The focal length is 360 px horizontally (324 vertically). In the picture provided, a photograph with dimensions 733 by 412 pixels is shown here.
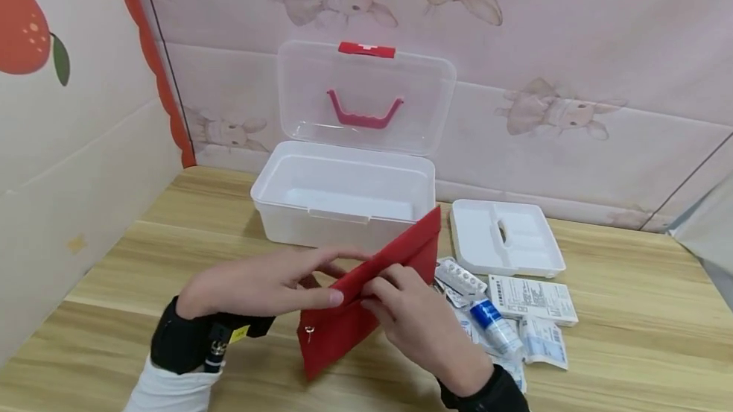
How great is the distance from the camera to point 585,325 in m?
0.518

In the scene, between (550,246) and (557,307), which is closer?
(557,307)

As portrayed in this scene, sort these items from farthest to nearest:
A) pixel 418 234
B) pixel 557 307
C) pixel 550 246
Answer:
pixel 550 246 > pixel 557 307 > pixel 418 234

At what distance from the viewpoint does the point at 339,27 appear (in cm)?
55.7

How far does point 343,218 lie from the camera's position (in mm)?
518

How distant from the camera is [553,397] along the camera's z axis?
1.446 ft

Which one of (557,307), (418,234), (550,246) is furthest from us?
(550,246)

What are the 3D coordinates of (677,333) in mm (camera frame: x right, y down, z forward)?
(458, 207, 515)

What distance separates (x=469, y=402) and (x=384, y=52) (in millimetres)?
493

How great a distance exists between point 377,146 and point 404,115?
0.076 m

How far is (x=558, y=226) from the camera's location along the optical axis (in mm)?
690

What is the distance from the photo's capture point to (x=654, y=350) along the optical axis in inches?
19.48

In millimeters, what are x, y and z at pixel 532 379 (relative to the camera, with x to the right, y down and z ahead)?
(220, 253, 460)

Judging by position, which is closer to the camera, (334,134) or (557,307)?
(557,307)

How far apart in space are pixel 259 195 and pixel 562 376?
0.513 metres

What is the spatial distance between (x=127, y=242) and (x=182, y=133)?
0.822 ft

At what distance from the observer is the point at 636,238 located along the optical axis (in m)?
0.677

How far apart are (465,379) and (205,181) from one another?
615mm

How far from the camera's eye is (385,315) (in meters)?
0.361

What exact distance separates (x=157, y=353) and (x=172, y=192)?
451 millimetres

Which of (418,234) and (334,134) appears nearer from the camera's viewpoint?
(418,234)

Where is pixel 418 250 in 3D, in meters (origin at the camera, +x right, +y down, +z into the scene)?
(0.067, 0.064, 0.454)

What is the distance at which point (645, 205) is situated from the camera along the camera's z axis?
66.9 centimetres
